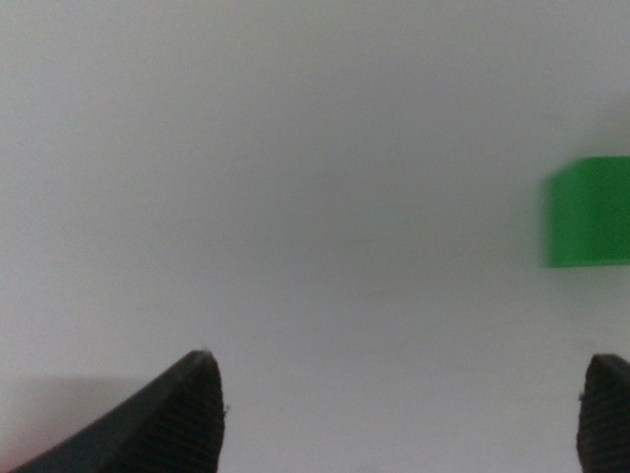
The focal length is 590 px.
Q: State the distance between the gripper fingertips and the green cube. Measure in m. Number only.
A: 0.195
